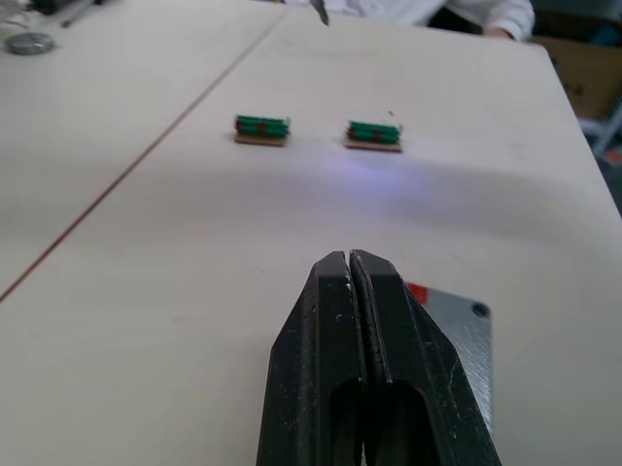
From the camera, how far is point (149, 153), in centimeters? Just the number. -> 30.9
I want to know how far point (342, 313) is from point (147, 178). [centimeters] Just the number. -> 26.0
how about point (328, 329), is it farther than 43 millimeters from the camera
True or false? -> True.
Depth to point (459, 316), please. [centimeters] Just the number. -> 16.6
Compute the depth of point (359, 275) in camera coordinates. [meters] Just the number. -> 0.078
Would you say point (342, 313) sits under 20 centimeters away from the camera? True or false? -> True.
